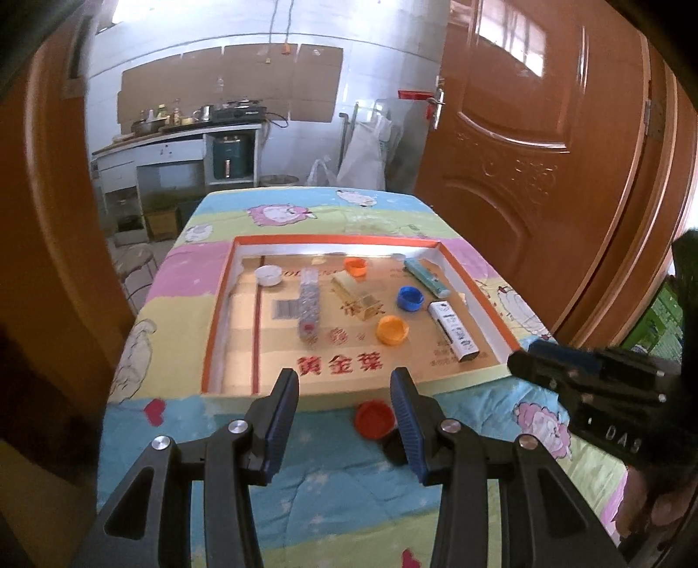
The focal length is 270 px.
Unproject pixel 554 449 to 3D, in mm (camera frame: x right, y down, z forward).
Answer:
(207, 143, 178)

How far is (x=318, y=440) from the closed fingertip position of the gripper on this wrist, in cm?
8.5

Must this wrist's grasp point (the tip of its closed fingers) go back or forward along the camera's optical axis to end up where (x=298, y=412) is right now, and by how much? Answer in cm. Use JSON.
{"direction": "forward", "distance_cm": 6.4}

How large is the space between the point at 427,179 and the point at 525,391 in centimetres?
97.5

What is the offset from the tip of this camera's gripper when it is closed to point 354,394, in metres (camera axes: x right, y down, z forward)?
(0.006, 0.029, 0.056)

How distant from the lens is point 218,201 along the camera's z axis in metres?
0.498

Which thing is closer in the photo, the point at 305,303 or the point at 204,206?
the point at 305,303

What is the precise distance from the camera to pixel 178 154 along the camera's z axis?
3.813ft

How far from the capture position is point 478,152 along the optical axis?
68.3 centimetres

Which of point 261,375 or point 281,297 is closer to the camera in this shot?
point 261,375

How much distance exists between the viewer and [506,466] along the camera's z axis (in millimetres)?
61

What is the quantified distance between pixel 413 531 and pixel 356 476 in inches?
2.38

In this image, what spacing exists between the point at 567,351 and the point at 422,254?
27.7cm

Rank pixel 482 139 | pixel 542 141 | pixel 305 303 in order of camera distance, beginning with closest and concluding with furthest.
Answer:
pixel 305 303 → pixel 542 141 → pixel 482 139

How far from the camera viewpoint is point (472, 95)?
621mm

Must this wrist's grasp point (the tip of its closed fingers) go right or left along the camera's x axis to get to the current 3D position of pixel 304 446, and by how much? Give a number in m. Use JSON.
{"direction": "left", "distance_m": 0.031}

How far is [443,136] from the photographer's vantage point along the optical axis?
829 mm

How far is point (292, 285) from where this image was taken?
0.302 meters

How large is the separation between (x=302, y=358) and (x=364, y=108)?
7.040 feet

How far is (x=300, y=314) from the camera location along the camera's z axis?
0.243 metres

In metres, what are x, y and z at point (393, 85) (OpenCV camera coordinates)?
(0.368, -1.739, 1.575)

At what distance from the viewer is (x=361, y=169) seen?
1355mm

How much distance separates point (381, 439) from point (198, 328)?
0.198 metres

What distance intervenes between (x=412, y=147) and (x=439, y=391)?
63.46 inches

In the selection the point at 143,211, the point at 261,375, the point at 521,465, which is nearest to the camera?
the point at 521,465

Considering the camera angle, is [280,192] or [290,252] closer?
[290,252]

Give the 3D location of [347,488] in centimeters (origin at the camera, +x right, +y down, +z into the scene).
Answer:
(0.1, 12.7, 15.6)
